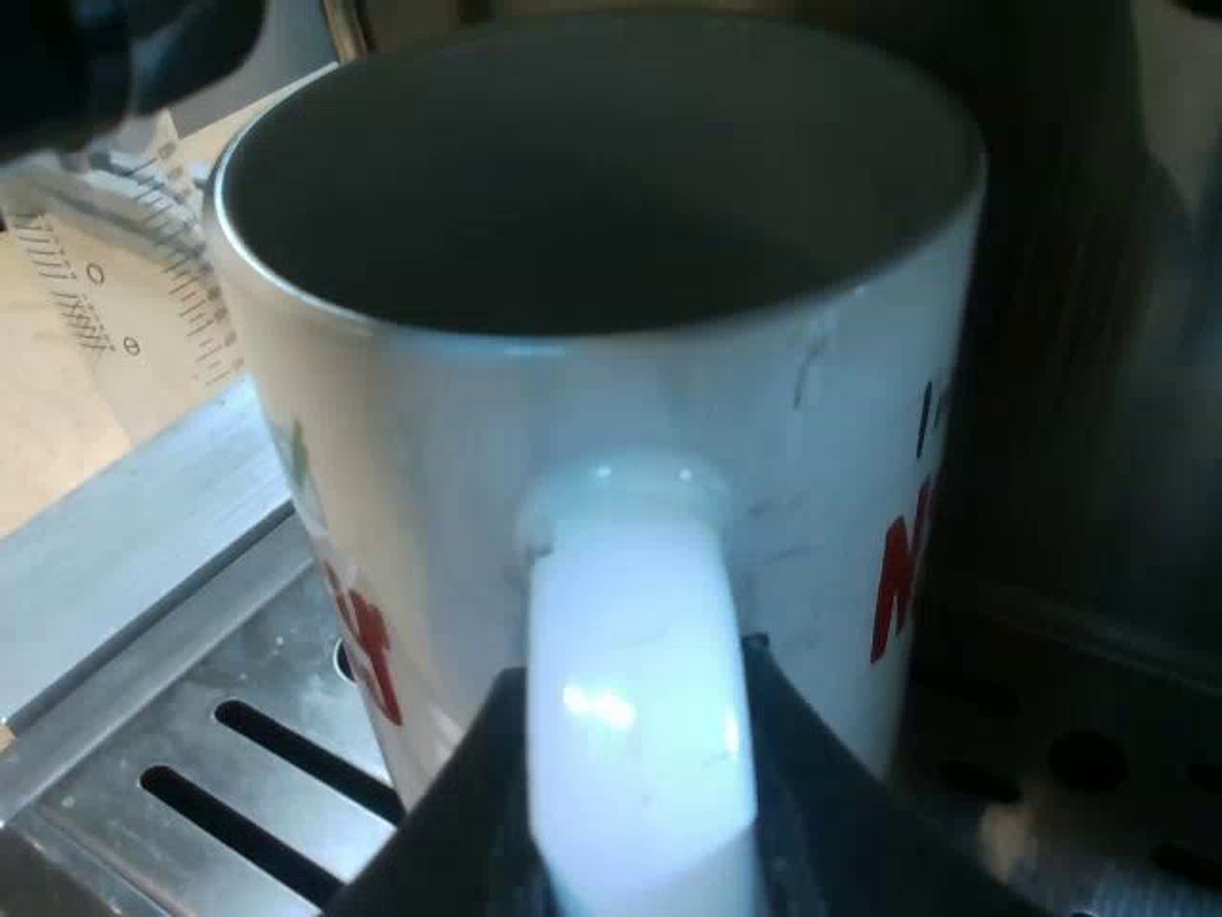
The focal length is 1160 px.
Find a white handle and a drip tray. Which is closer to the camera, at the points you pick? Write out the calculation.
White handle: pixel (638, 726), depth ≈ 8.5 cm
Drip tray: pixel (1062, 763), depth ≈ 17.0 cm
Comparison: 8.5 < 17.0
Closer to the camera: white handle
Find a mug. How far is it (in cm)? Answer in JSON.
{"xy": [596, 291], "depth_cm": 17.3}
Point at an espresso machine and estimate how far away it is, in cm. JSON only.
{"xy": [193, 772], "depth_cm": 18.9}
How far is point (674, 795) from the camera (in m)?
0.084
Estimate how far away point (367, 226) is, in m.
0.149
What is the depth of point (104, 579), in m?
0.238
